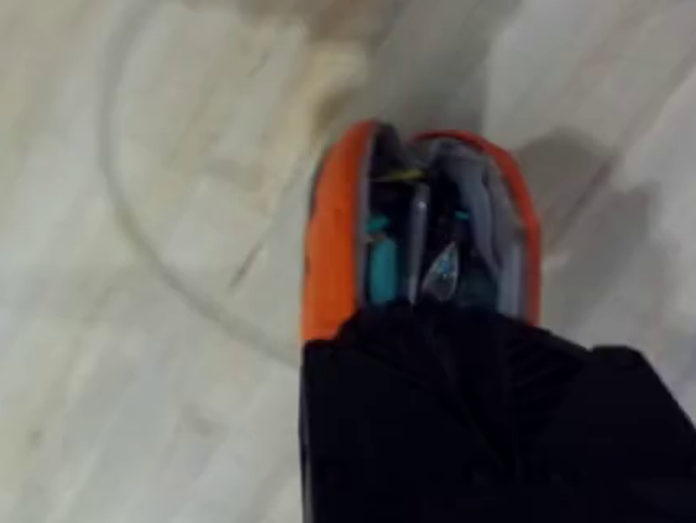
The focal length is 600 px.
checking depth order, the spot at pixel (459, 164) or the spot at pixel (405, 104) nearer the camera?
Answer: spot at pixel (459, 164)
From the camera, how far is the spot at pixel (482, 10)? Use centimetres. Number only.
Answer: 30.8
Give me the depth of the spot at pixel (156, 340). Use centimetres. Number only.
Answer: 34.3
